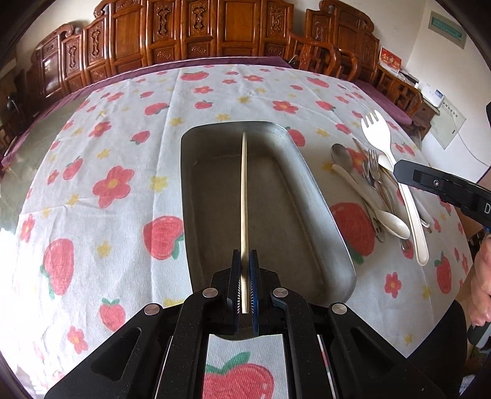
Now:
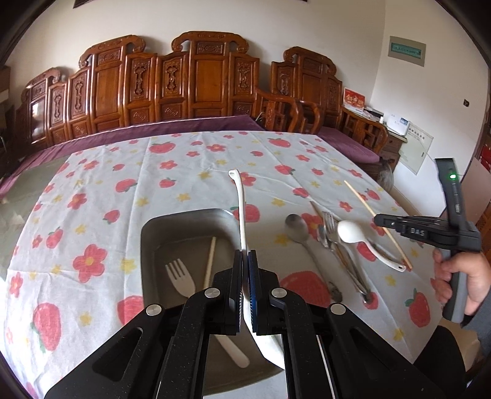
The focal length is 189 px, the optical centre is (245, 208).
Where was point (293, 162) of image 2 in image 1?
[333, 101]
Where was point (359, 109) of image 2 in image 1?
[394, 70]
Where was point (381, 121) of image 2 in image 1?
[416, 87]
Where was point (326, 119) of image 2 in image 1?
[361, 72]
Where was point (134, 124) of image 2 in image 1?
[158, 63]
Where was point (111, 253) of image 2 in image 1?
[139, 172]
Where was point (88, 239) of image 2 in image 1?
[112, 162]
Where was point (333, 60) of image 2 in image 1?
[371, 18]
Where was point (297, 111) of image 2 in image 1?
[334, 57]
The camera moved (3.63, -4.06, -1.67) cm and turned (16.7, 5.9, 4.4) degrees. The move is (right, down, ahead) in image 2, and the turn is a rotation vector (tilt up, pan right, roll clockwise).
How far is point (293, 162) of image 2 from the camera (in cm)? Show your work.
Same point in image 1: (333, 101)
Lens distortion: too large to triangulate
Depth by eye ≈ 50.8 cm
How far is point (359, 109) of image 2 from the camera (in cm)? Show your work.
Same point in image 1: (394, 70)
Lens distortion: too large to triangulate
Depth by eye ≈ 139.2 cm
